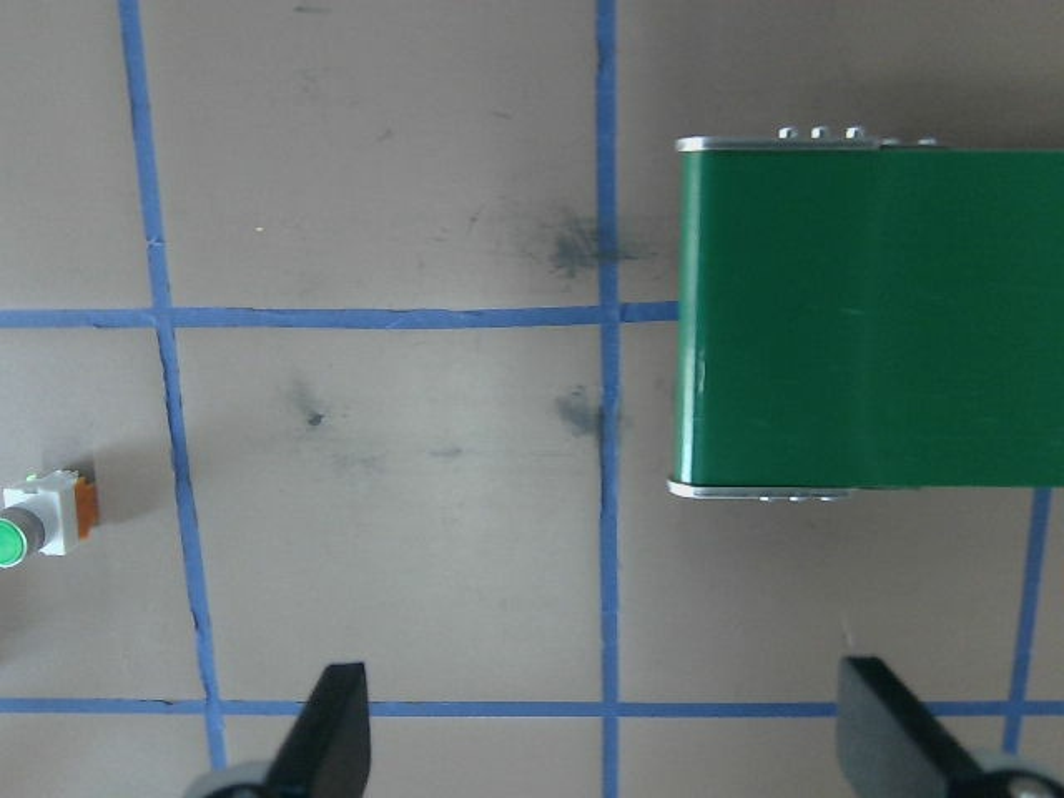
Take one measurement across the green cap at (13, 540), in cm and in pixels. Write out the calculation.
Actual span ≈ 2.1 cm
Edge pixels: (13, 524), (13, 566)
Span in pixels = 566 − 524 = 42 px
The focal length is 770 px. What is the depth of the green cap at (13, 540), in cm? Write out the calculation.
Distance = focal length × actual span ÷ span in pixels = 770 × 2.1 ÷ 42 = 38.5 cm
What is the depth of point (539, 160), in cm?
39.7
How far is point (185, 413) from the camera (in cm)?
43.0
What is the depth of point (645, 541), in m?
0.439
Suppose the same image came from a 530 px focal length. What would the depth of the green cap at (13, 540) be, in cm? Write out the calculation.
Distance = focal length × actual span ÷ span in pixels = 530 × 2.1 ÷ 42 = 26.5 cm
